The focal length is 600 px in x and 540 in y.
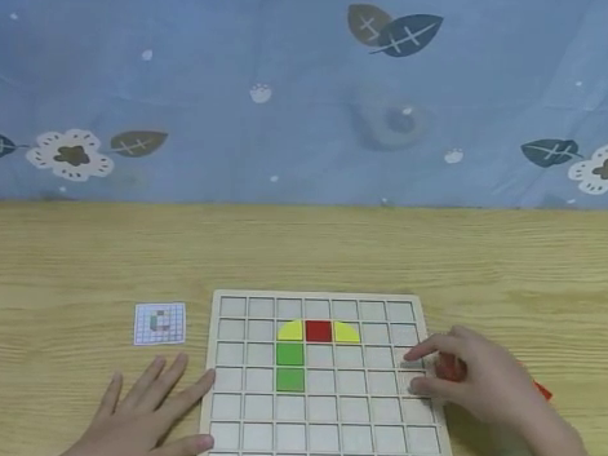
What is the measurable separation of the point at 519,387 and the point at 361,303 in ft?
0.638

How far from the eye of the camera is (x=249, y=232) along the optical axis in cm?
71.1

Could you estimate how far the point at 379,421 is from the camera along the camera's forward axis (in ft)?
1.837

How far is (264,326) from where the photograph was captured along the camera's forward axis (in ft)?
2.029

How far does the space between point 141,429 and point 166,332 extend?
123 mm

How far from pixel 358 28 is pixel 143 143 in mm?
267

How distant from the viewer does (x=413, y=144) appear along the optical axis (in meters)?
0.672

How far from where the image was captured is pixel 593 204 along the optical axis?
77.2 centimetres

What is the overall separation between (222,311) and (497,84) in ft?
1.243

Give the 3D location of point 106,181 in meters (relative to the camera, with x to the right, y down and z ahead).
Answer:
(-0.235, -0.061, 0.701)

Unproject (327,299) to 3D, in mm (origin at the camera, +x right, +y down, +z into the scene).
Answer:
(24, 85, 649)

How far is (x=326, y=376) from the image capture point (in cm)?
58.4

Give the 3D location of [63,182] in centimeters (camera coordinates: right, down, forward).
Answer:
(-28.5, -6.0, 69.9)

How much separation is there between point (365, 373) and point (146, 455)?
22.1 centimetres

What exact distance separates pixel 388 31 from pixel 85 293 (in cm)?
42.7

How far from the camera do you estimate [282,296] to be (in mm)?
649

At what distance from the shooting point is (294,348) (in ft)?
1.974

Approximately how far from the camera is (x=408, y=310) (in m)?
0.649
